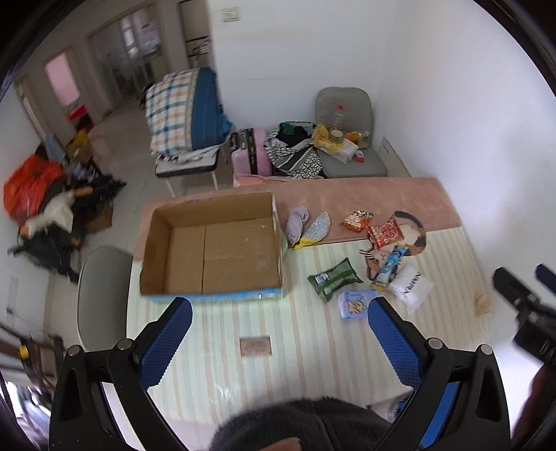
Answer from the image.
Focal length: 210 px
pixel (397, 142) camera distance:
97.4 cm
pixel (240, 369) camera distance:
43.1 cm
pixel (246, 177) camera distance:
119.7 cm
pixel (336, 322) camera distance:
48.4 cm
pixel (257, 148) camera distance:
111.5 cm
